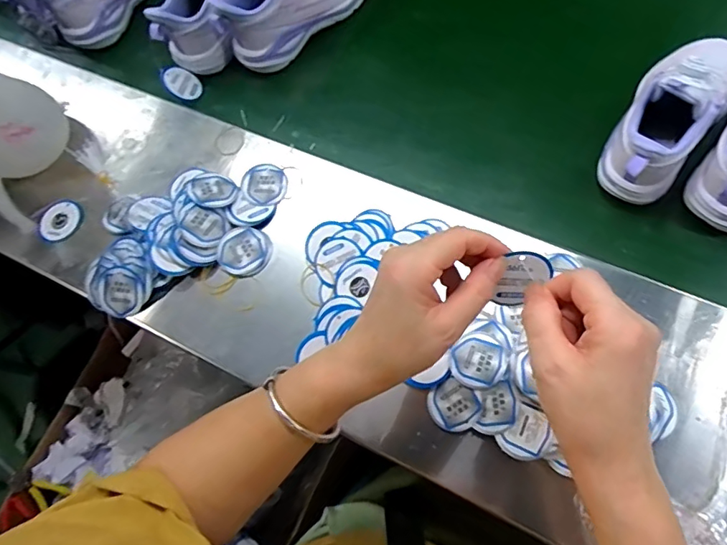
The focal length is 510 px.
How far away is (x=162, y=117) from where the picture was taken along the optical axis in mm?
616

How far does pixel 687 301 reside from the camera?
0.428 metres

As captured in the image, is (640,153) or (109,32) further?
(109,32)

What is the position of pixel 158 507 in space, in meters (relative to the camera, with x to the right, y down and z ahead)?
(-0.126, 0.146, 0.352)

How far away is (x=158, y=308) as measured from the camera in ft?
1.743

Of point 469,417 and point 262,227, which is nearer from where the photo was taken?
point 469,417

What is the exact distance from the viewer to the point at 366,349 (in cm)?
30.7

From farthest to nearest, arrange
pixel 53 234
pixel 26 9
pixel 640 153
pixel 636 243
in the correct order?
pixel 26 9 > pixel 53 234 > pixel 636 243 > pixel 640 153

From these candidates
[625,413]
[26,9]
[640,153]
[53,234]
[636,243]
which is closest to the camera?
[625,413]

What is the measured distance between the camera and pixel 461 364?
1.459ft

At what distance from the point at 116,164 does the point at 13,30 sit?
29.5 cm

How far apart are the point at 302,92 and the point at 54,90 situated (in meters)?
0.291

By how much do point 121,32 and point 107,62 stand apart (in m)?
0.046

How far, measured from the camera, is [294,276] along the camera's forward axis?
0.511 metres

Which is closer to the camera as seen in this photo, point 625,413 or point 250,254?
point 625,413

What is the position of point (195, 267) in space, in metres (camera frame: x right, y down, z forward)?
(-0.164, -0.007, 0.533)

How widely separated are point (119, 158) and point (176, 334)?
0.223 meters

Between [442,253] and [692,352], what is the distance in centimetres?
27.5

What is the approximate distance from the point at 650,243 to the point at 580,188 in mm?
93

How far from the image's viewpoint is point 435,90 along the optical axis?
56.8 centimetres

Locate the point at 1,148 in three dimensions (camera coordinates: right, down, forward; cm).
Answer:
(-36.0, -12.8, 55.3)

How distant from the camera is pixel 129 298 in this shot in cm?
52.8

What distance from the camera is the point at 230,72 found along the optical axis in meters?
0.652
